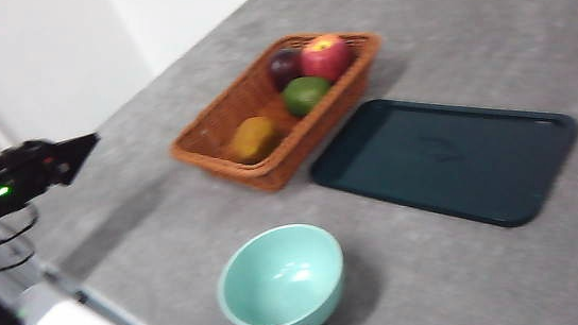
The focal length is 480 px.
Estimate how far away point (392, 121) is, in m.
0.620
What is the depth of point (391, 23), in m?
0.801
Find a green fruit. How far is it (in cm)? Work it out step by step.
Pixel: (304, 91)
Opposite edges: (287, 109), (319, 77)
Size in pixels = sqrt((319 - 287)**2 + (109 - 77)**2) = 45 px
Real size ~ 5.9 cm
Distance from the camera = focal length * real size / size in pixels = 480 * 5.9 / 45 = 62.9 cm
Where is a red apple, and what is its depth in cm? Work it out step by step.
Pixel: (325, 55)
Opposite edges: (302, 51), (349, 61)
Size in pixels = sqrt((349 - 302)**2 + (61 - 51)**2) = 48 px
Real size ~ 6.9 cm
Distance from the camera = focal length * real size / size in pixels = 480 * 6.9 / 48 = 69.0 cm
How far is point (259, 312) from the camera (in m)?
0.484
